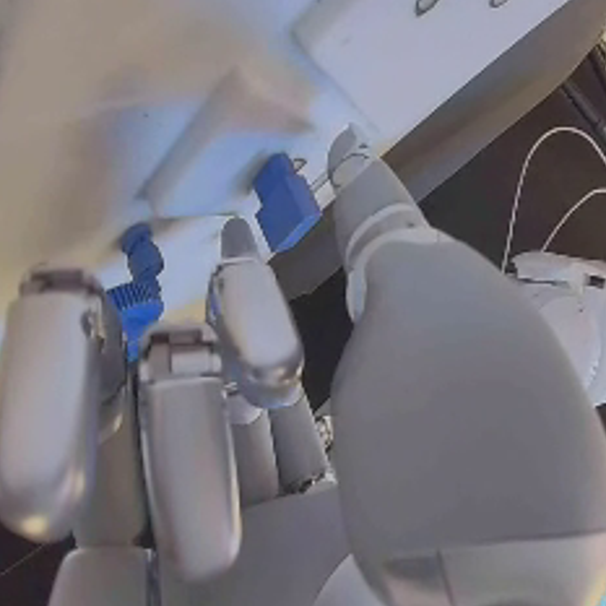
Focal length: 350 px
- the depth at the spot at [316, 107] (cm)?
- About 12.6 cm
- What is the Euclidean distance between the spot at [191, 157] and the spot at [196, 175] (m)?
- About 0.008 m
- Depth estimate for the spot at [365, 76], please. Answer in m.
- About 0.116 m
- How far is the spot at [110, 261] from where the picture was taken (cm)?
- About 13.5 cm
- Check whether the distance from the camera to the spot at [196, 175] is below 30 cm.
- Yep
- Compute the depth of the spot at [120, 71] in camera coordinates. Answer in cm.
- About 6.8 cm
